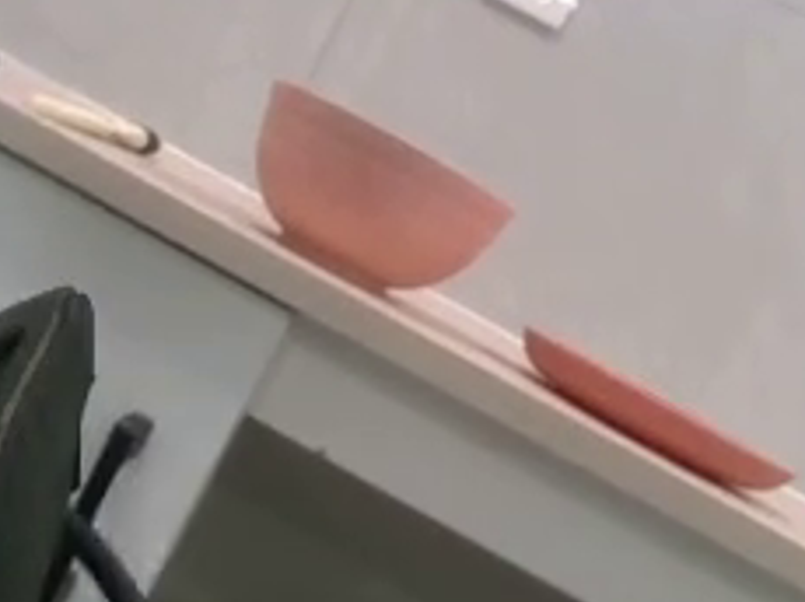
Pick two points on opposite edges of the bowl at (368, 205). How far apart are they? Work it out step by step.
True span ≈ 12.7 cm
Opposite edges: (261, 146), (472, 263)
Span in pixels = √((472 - 261)² + (263 - 146)²) = 241 px
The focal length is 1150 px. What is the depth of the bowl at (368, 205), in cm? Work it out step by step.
Distance from the camera = focal length · true span / span in pixels = 1150 · 12.7 / 241 = 60.6 cm
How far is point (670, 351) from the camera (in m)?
1.107
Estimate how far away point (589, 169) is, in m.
1.103
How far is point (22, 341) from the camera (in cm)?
11.1
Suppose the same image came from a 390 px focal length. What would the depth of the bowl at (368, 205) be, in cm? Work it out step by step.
Distance from the camera = focal length · true span / span in pixels = 390 · 12.7 / 241 = 20.6 cm
